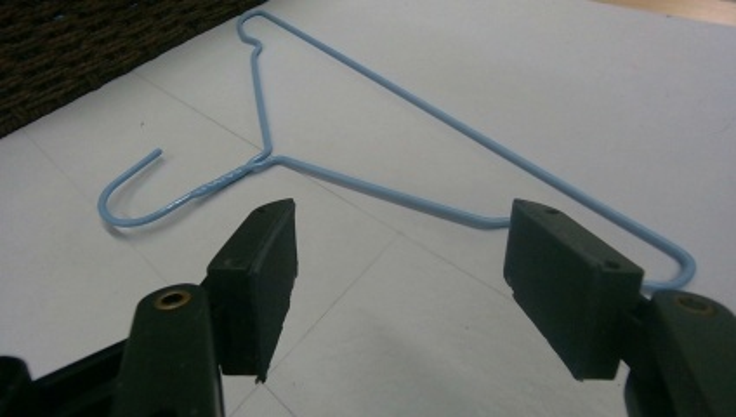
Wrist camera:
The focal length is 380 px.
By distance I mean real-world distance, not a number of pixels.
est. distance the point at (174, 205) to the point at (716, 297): 10.3 inches
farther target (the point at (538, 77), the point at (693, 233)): The point at (538, 77)
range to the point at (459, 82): 10.6 inches
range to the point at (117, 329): 6.8 inches
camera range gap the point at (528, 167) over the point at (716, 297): 2.2 inches
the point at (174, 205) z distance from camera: 8.3 inches
